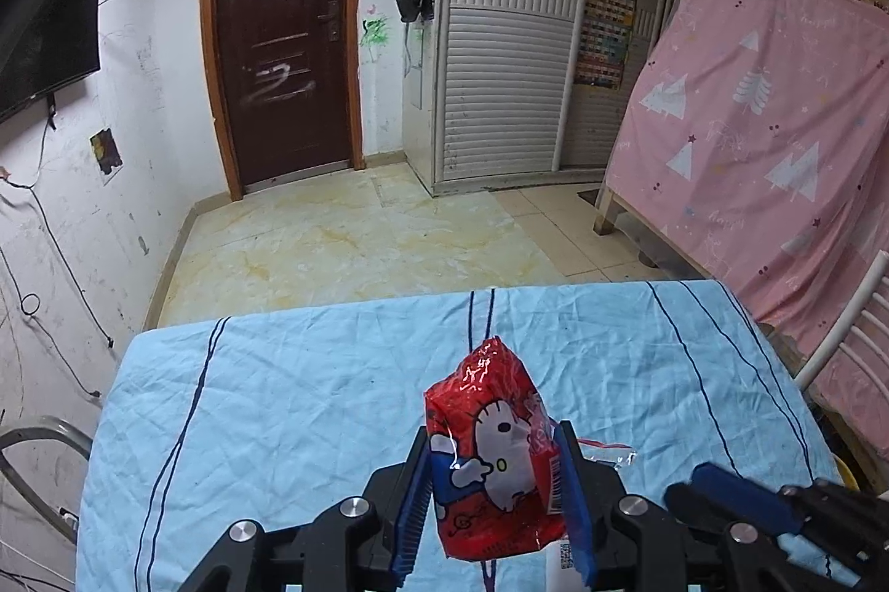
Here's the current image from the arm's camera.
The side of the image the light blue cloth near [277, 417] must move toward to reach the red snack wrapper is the right.
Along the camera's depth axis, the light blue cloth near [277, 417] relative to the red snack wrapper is farther.
